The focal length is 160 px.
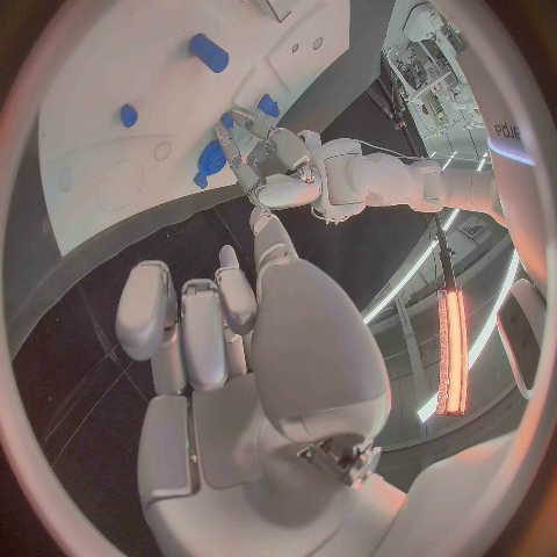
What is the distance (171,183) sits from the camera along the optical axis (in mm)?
202

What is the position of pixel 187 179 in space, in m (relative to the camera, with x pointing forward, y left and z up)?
(0.228, 0.148, 0.136)

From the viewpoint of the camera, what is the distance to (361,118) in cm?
48.5

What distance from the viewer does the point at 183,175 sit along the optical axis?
214 mm

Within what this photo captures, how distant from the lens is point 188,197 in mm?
274

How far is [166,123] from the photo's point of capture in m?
0.111

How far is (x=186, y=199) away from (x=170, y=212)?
0.128 feet

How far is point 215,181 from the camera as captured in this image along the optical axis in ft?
1.021

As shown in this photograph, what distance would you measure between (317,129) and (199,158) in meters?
0.518

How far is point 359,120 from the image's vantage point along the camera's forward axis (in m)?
0.490

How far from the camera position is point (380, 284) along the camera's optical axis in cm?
106.4

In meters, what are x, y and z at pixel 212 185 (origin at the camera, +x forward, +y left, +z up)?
(0.315, 0.135, 0.166)

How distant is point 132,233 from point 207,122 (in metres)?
0.187

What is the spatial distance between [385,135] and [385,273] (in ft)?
2.679

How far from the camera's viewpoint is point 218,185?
1.095 feet

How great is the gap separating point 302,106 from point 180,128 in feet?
1.013

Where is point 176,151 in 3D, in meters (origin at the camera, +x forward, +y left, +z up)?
(0.164, 0.130, 0.137)

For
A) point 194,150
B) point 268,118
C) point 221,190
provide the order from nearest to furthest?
1. point 194,150
2. point 268,118
3. point 221,190

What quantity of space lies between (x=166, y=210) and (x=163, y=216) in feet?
0.041

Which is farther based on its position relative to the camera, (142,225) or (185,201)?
(185,201)

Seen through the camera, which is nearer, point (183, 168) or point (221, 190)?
point (183, 168)

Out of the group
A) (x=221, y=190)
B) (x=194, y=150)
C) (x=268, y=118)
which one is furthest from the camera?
(x=221, y=190)

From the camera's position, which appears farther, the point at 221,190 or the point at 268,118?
the point at 221,190
